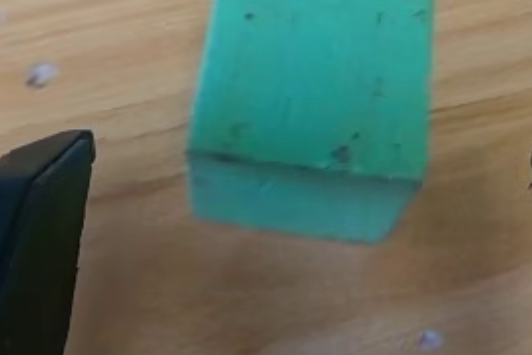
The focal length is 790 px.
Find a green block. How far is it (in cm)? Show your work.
Location: (311, 104)
Edges: (199, 83), (427, 118)
Apparent span = √((427 - 199)² + (118 - 83)²) = 231 px
Physical span ≈ 3.7 cm
Distance from the camera = focal length · physical span / apparent span = 790 · 3.7 / 231 = 12.7 cm
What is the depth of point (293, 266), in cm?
15.9
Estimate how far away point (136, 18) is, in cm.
18.0
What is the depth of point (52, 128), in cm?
16.9
